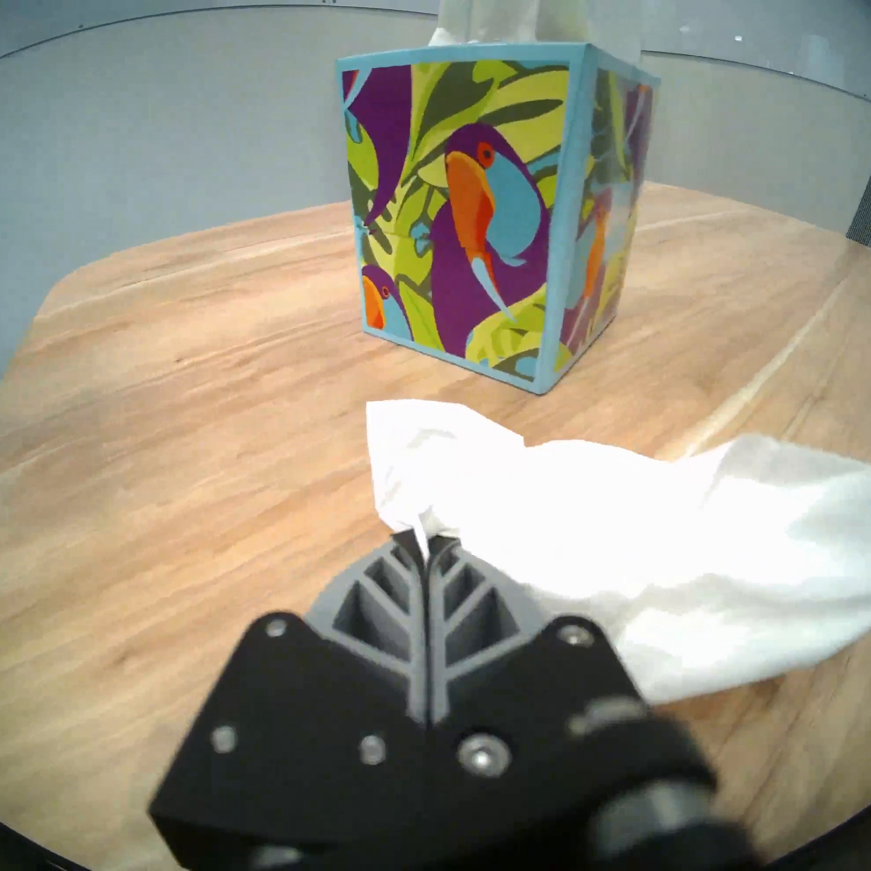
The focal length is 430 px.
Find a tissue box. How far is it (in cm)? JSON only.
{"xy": [497, 155], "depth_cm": 14.3}
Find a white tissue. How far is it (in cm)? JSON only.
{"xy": [728, 566], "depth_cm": 10.2}
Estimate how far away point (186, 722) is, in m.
0.088
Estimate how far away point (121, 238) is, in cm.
134.5
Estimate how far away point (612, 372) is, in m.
0.206
